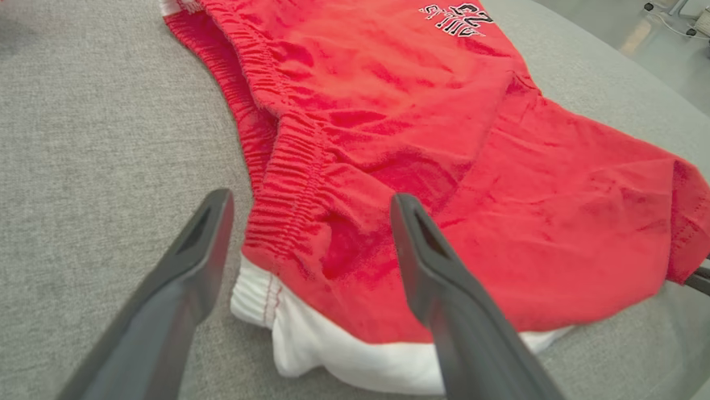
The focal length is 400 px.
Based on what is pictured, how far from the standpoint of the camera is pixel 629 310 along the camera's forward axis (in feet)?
0.736

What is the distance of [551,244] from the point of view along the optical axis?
0.191m

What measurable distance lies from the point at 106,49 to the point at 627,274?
277mm

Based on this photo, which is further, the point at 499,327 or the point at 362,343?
the point at 362,343

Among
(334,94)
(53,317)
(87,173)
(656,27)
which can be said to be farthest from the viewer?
(656,27)

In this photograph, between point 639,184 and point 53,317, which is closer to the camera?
point 53,317

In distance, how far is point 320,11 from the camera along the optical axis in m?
0.252

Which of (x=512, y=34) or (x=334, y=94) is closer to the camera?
(x=334, y=94)

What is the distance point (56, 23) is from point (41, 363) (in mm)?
169

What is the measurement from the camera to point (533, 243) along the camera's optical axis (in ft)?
0.617

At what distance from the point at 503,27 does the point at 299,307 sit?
40.0cm

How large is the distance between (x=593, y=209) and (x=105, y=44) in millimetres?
261

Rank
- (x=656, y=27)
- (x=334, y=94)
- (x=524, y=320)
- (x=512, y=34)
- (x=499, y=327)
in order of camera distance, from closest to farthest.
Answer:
(x=499, y=327)
(x=524, y=320)
(x=334, y=94)
(x=512, y=34)
(x=656, y=27)

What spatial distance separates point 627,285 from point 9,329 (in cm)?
24.9

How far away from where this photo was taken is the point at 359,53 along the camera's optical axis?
235 mm

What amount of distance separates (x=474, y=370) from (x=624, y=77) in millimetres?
487

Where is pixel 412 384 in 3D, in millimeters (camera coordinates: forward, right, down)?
(120, 16, 54)

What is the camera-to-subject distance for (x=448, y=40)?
0.981 feet

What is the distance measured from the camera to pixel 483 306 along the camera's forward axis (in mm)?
74

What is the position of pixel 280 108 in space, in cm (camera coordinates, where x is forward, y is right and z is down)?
(14.9, -2.9, -3.6)

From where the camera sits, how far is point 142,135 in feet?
0.506

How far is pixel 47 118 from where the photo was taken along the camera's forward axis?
0.140 m

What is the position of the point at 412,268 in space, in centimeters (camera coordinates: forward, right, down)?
(8.7, 1.2, 1.5)
